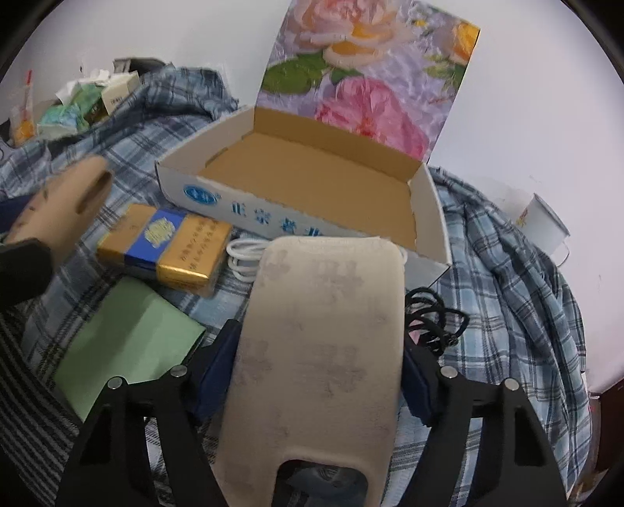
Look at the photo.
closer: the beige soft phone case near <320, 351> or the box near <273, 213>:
The beige soft phone case
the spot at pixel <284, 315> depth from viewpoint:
9.5 cm
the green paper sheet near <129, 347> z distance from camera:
9.2 cm
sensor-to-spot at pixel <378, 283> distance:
9.5 cm
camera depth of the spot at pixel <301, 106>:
31.7 cm
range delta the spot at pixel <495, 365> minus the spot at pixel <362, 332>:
5.3 cm
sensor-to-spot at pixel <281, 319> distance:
9.4 cm
